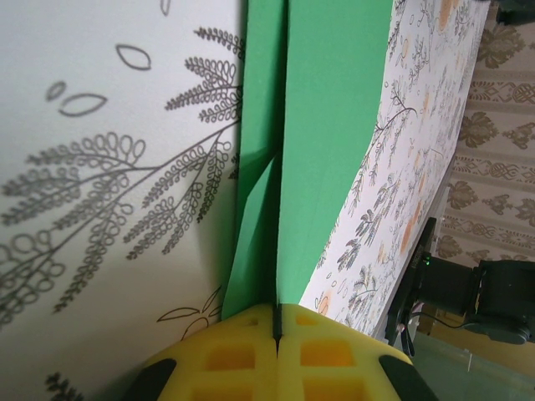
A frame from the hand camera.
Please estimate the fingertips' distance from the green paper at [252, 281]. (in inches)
0.7 in

